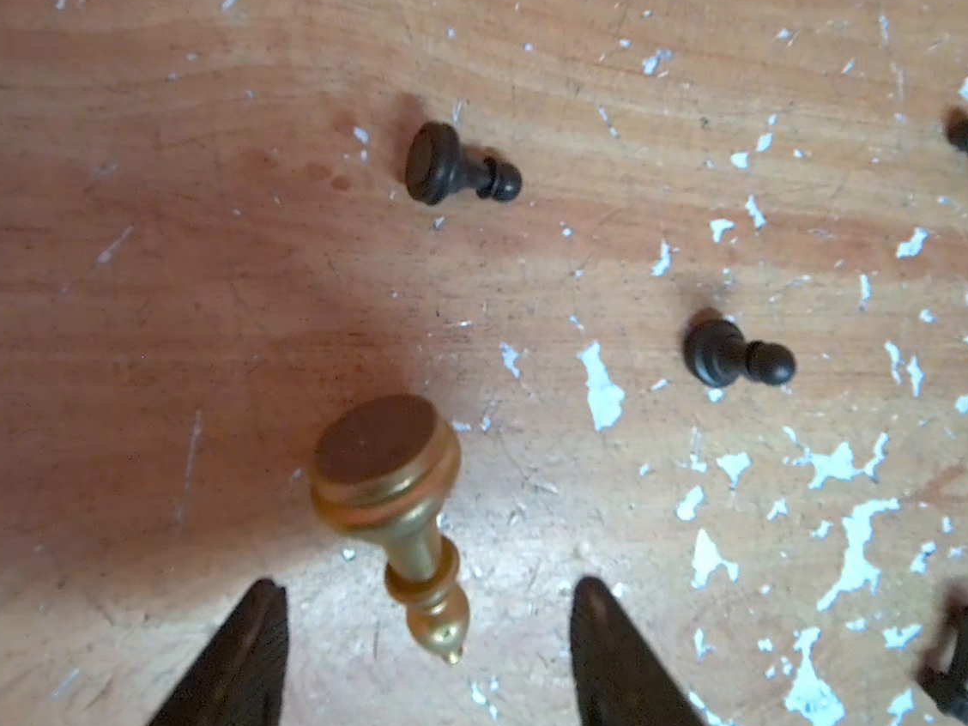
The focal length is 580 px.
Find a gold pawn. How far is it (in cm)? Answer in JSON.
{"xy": [384, 474], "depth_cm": 10.0}
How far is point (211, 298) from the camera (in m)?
0.116
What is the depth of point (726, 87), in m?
0.143
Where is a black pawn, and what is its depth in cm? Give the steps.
Pixel: (441, 170)
Endpoints: (406, 163), (508, 163)
Size in the image = 508 − 406 = 102 px
True size ≈ 2.1 cm
Distance = focal length × true size ÷ size in the image = 580 × 2.1 ÷ 102 = 11.9 cm
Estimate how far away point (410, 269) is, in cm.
12.6
